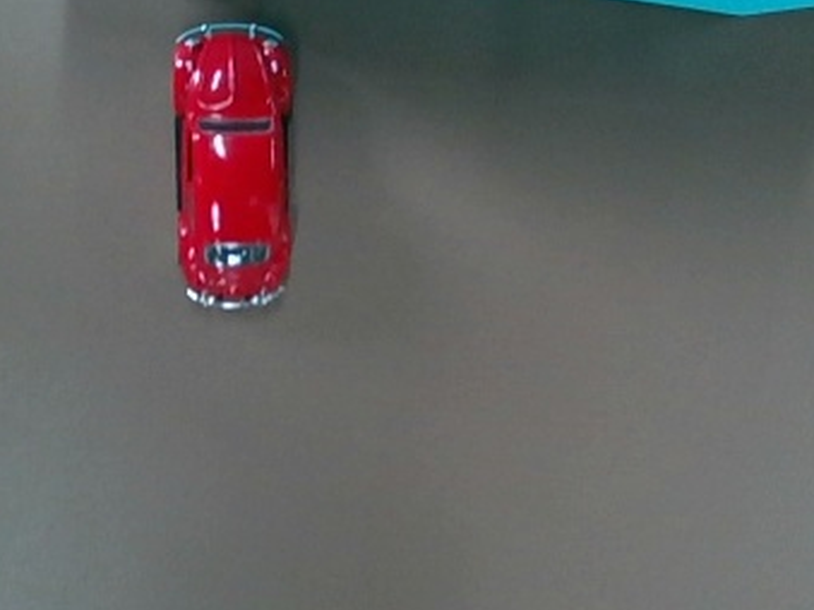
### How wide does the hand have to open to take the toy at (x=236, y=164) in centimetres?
Approx. 4.5 cm.

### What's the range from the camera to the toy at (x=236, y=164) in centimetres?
Approx. 36.3 cm.

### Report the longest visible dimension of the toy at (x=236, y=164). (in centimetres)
Approx. 11.3 cm.

